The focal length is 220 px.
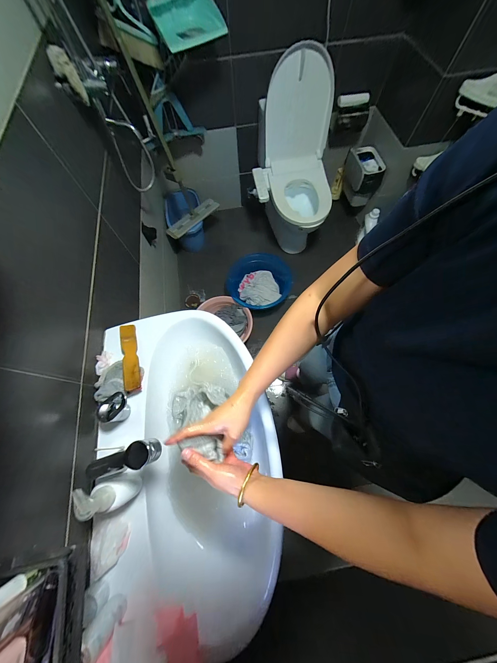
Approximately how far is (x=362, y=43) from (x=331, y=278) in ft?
5.079

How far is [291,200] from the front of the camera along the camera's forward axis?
1.455 meters

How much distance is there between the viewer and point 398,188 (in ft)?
4.820

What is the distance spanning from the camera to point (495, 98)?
1.052 metres

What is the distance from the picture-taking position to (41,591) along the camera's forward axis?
323 millimetres

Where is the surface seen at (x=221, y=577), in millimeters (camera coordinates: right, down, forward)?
(-59, 546, 494)

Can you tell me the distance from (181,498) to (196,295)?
1.290 m

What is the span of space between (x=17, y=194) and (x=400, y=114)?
1.761 metres

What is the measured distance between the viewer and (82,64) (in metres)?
0.693

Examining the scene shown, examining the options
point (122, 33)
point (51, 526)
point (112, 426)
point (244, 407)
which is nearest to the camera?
point (244, 407)

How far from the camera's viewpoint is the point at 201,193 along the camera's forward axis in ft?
5.604

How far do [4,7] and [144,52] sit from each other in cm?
72.6

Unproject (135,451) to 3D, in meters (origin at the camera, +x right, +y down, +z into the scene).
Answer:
(-0.206, 0.220, 0.407)

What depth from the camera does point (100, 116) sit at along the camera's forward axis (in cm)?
78.8

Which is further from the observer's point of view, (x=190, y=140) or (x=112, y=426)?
(x=190, y=140)

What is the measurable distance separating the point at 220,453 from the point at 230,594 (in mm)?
338

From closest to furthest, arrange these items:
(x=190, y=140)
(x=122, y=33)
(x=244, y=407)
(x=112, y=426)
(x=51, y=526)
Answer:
(x=244, y=407) < (x=51, y=526) < (x=112, y=426) < (x=122, y=33) < (x=190, y=140)

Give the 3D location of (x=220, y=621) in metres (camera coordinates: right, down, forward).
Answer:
(-0.057, 0.581, 0.446)

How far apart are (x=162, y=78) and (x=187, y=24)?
0.888 feet

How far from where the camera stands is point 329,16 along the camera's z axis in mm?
1163

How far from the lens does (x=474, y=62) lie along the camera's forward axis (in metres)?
0.937

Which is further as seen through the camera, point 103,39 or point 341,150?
point 341,150

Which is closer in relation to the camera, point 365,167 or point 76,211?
point 76,211
